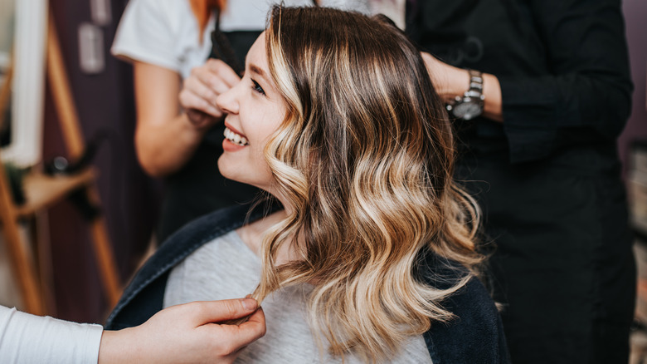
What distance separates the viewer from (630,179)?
93.8 inches

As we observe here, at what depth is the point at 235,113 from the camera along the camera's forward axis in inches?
31.0

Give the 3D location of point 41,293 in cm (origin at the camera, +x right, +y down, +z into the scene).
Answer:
(-86, 34, 150)

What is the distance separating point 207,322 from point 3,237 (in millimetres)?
1092

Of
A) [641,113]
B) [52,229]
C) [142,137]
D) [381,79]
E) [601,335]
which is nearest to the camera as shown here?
[381,79]

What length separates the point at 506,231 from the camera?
997 millimetres

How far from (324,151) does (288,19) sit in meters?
0.22

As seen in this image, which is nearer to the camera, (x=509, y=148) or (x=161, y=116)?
(x=509, y=148)

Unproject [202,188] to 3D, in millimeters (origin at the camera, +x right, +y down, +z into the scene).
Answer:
(-282, 15, 1145)

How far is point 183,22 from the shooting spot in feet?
3.46

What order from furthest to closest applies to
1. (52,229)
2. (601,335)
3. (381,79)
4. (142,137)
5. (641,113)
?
(641,113), (52,229), (142,137), (601,335), (381,79)

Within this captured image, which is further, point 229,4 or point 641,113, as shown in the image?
point 641,113

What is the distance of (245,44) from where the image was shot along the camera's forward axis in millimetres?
918

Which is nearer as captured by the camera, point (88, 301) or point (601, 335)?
point (601, 335)

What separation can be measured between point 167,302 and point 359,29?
1.95 feet

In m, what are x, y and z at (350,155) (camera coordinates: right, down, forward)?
(0.04, -0.04, 0.76)

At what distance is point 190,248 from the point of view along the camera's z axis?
3.05ft

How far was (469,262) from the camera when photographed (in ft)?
2.88

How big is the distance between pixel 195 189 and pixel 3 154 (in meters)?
0.65

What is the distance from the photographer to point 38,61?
59.7 inches

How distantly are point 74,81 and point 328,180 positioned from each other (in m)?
1.68

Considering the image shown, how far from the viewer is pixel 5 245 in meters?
1.49

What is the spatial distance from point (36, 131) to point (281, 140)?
45.9 inches
